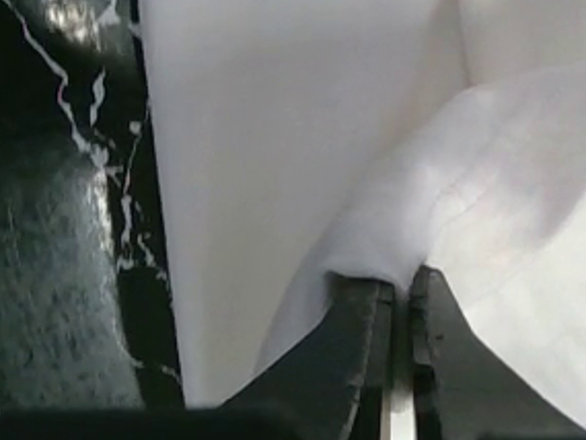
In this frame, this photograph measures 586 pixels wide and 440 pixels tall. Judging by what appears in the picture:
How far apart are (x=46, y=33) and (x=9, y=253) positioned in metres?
0.051

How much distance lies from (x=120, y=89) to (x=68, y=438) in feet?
0.533

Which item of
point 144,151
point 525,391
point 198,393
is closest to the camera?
point 525,391

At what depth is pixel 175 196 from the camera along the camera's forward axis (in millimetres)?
200

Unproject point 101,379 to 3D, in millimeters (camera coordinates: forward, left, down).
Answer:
(215, 48, 40)

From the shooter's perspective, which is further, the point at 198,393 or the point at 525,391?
the point at 198,393

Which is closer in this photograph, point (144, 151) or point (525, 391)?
point (525, 391)

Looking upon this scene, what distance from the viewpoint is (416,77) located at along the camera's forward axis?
0.213 metres

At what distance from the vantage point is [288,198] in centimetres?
21.0

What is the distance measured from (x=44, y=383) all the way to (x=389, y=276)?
113 millimetres

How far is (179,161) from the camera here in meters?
0.197

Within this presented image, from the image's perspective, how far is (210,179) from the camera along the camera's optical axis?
0.201 meters

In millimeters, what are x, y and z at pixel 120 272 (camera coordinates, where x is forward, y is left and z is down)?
(207, 42, 13)

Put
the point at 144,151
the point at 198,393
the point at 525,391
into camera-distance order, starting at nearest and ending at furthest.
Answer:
the point at 525,391 < the point at 144,151 < the point at 198,393

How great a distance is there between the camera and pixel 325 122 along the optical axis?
0.207m

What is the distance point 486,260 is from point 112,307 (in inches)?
3.82

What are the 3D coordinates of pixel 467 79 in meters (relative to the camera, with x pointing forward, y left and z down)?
(0.218, -0.049, -0.039)

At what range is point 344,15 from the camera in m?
0.200

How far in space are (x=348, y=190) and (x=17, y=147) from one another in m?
0.081

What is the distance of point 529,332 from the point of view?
0.691 feet

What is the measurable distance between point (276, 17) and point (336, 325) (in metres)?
0.107

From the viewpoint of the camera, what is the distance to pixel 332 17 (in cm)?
19.9

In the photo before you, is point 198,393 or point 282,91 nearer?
point 282,91
